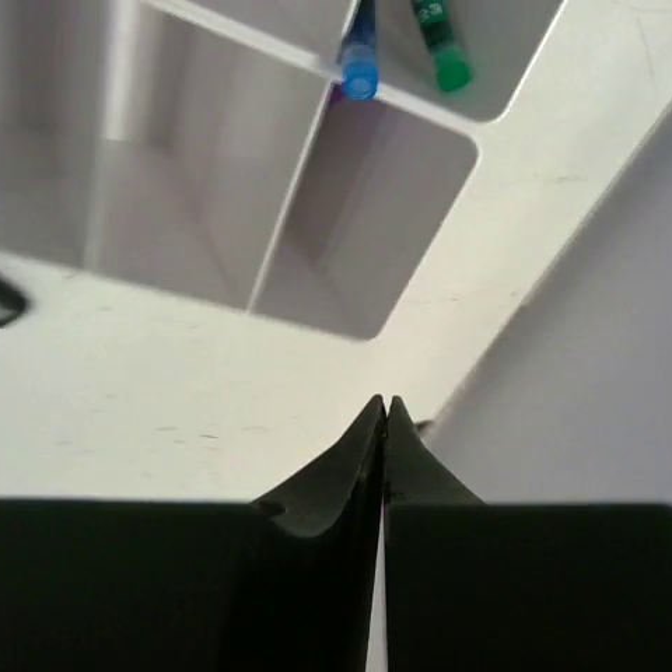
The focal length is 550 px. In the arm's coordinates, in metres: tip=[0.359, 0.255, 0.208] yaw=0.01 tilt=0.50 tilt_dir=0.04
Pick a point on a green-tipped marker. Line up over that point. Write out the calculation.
Green-tipped marker: at (441, 42)
Where the gripper would land: (267, 211)
Offset right in the image ≈ 0.063 m
Offset up in the image ≈ 0.054 m
Image right, in the arm's axes = (cos(yaw), sin(yaw)) = (cos(0.01), sin(0.01)) = (1.000, 0.010)
Image up, in the arm's axes = (-sin(yaw), cos(yaw)) = (-0.010, 1.000)
Move = offset right × image right + offset up × image up = 0.063 × (1.000, 0.010) + 0.054 × (-0.010, 1.000) = (0.062, 0.055) m
New position = tip + move = (0.359, 0.255) + (0.062, 0.055) = (0.421, 0.310) m
Length of the move = √(0.062² + 0.055²) = 0.083 m
Lined up before moving (within 0.02 m)? 0.083 ≥ 0.02, so no
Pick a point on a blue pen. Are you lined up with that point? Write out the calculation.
Blue pen: at (359, 65)
Where the gripper would land: (267, 211)
Offset right in the image ≈ 0.027 m
Offset up in the image ≈ 0.060 m
Image right, in the arm's axes = (cos(yaw), sin(yaw)) = (cos(0.01), sin(0.01)) = (1.000, 0.010)
Image up, in the arm's axes = (-sin(yaw), cos(yaw)) = (-0.010, 1.000)
Move = offset right × image right + offset up × image up = 0.027 × (1.000, 0.010) + 0.060 × (-0.010, 1.000) = (0.026, 0.060) m
New position = tip + move = (0.359, 0.255) + (0.026, 0.060) = (0.385, 0.315) m
Length of the move = √(0.026² + 0.060²) = 0.065 m
Lined up (within 0.02 m)? 0.065 ≥ 0.02, so no
